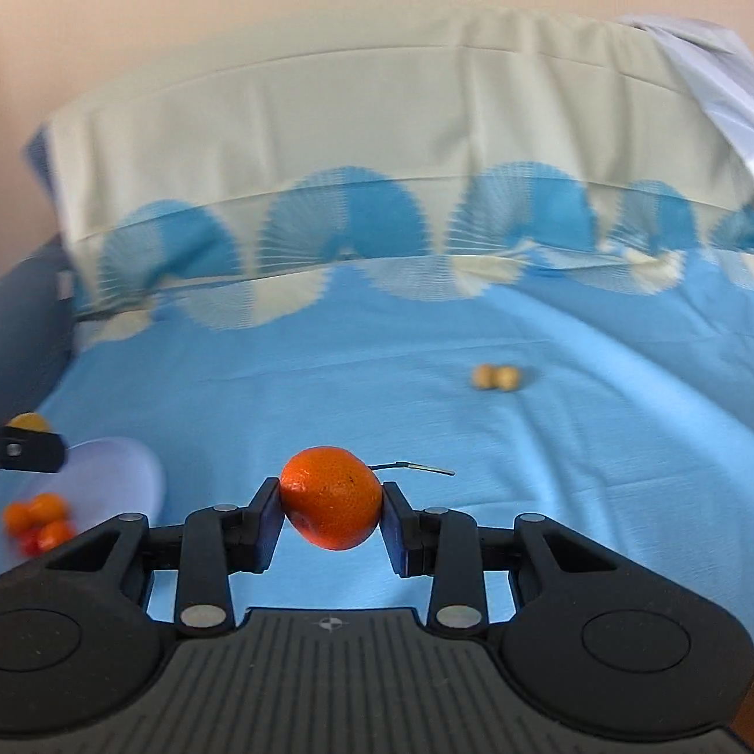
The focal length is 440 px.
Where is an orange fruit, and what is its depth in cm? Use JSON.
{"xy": [329, 493], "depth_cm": 12.3}
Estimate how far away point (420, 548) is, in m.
0.092
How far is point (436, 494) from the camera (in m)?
0.345
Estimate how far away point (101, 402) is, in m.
0.517
